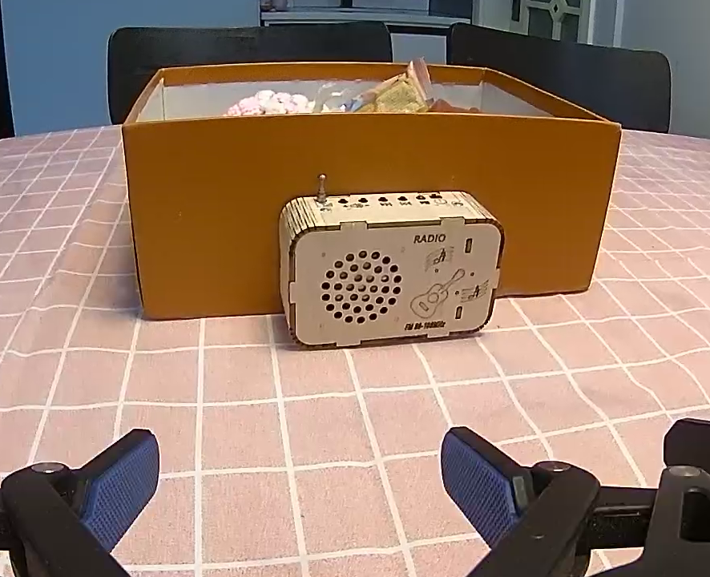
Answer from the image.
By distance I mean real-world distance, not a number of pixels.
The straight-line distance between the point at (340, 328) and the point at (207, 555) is 0.145 m.
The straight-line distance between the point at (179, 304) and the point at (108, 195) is 0.234 m.
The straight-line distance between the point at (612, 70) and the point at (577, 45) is 0.072 m.
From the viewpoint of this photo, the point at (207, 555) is 0.199 m away.
